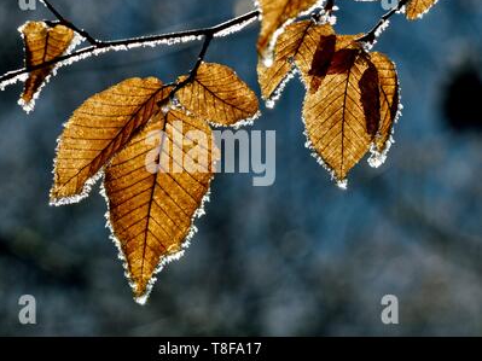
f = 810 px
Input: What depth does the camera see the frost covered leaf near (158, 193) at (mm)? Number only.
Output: 306
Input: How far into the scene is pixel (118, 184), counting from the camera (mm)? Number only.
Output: 297
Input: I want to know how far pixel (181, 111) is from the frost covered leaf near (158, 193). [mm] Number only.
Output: 34
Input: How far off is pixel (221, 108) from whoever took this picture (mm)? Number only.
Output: 323
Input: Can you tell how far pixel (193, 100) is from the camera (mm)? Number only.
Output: 322
